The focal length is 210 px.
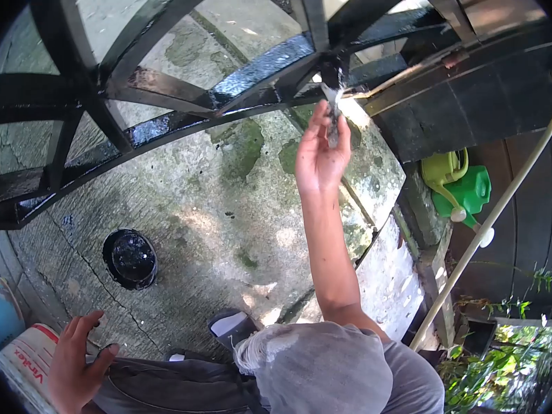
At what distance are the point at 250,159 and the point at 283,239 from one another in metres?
0.205

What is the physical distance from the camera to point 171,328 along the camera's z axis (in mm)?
460

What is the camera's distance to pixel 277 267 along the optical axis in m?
0.522

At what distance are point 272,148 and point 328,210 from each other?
238mm

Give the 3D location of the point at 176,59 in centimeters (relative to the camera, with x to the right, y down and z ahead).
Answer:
(-26.2, -38.1, 40.8)

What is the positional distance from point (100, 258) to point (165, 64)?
1.745 feet

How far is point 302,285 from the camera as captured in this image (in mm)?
542

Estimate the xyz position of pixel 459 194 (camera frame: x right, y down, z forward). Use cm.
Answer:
(70.6, -4.9, 58.7)

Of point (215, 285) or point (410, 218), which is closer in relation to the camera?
point (215, 285)

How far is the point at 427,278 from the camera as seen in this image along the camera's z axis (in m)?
0.837

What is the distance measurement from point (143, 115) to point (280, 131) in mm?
347

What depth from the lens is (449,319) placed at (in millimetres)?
943

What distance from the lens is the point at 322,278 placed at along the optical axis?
0.336m

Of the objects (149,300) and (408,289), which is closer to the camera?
(149,300)

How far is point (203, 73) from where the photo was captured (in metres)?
0.428

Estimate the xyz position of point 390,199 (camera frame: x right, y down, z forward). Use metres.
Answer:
(0.350, -0.023, 0.583)

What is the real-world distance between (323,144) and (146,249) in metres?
0.428

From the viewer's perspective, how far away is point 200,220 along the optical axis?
46.9 centimetres

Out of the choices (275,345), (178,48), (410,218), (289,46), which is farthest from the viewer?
(410,218)

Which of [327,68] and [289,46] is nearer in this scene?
[289,46]

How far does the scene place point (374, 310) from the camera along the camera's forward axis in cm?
71.6

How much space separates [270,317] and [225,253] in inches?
9.07

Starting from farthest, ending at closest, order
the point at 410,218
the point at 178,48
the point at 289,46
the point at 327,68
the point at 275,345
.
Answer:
the point at 410,218 → the point at 178,48 → the point at 327,68 → the point at 289,46 → the point at 275,345
